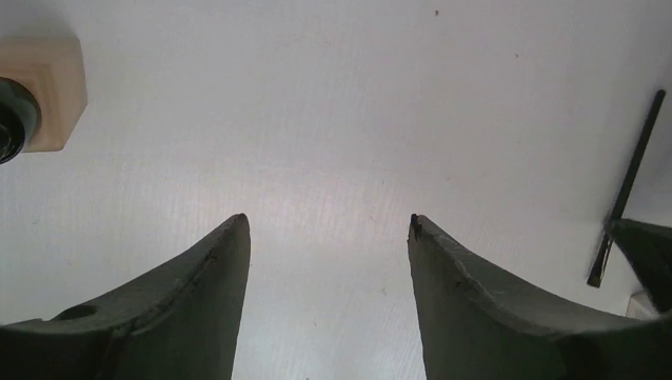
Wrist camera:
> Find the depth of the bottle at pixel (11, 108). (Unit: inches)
5.1 in
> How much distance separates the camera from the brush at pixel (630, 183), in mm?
368 mm
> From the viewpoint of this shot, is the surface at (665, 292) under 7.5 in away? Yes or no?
no
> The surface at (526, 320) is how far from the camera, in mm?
65 mm
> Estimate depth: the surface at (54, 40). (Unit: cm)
18.9 cm
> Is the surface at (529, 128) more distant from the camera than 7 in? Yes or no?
yes
